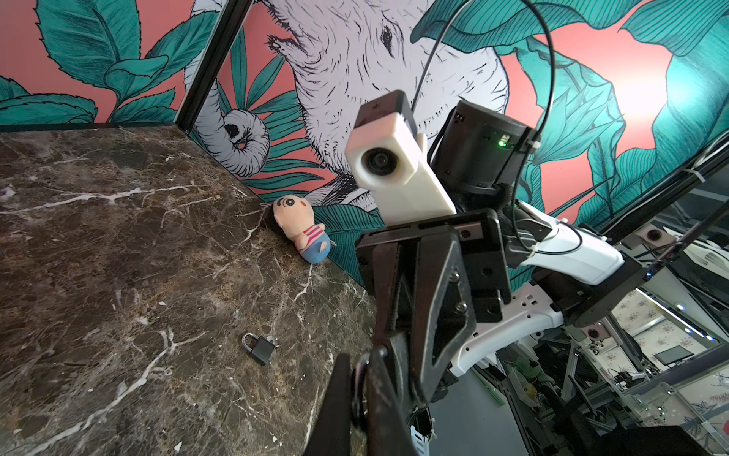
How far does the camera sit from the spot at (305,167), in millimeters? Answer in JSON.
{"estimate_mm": 712}
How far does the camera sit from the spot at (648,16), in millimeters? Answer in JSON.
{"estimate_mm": 494}
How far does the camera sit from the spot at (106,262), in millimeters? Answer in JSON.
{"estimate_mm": 342}
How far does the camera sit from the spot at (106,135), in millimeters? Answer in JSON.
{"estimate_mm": 482}
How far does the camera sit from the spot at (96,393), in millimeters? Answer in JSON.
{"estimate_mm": 258}
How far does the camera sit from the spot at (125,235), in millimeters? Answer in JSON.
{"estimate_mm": 383}
